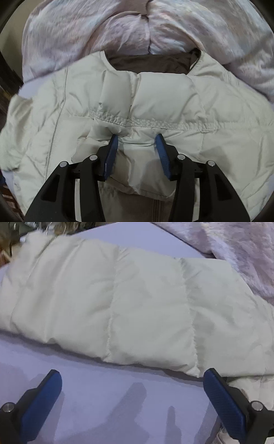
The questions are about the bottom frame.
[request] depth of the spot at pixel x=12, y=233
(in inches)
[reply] 19.0
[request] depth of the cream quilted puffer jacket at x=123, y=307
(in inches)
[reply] 6.6
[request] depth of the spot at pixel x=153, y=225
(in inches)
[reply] 14.1
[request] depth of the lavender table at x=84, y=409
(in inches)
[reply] 5.0
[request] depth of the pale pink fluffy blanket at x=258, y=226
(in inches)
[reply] 11.0
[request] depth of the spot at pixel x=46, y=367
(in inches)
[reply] 5.2
